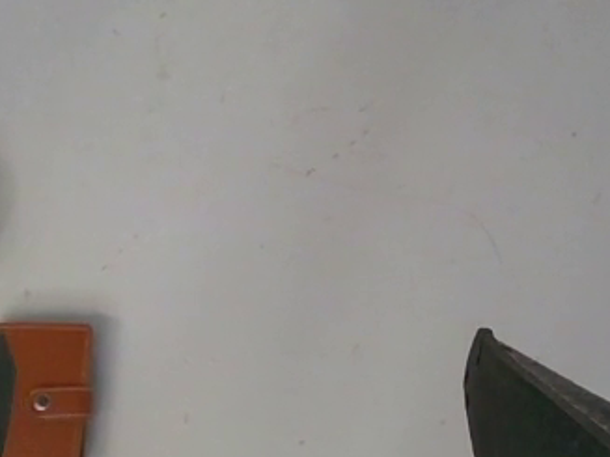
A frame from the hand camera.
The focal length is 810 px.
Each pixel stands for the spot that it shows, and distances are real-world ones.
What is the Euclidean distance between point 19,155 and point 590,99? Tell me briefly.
15.9 in
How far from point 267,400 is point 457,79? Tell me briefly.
Looks like 10.1 in.
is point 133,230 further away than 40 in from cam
no
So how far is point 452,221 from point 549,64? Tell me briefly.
I'd say 5.2 in.
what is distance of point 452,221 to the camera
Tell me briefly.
Depth: 21.1 in.
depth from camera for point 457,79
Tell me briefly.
About 22.5 in from the camera.
